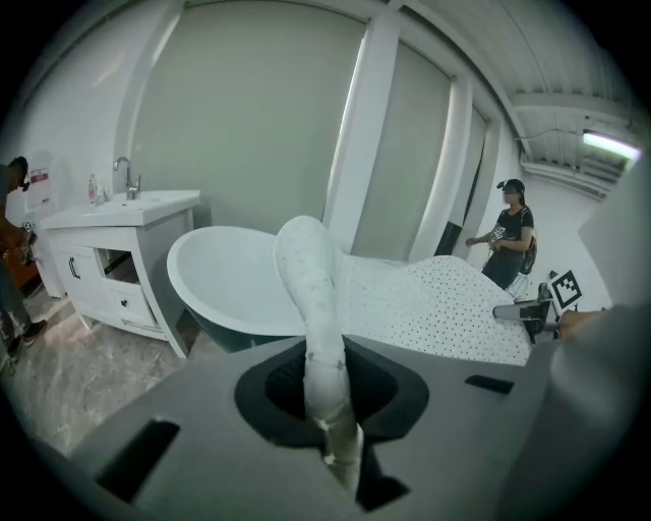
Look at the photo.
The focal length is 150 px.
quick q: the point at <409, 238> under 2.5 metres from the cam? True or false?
True
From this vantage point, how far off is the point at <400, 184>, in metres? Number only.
1.168
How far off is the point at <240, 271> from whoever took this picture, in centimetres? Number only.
76.7
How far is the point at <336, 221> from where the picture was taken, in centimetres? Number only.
100.6
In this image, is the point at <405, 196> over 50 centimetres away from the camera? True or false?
True
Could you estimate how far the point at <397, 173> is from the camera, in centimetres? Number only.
111.5
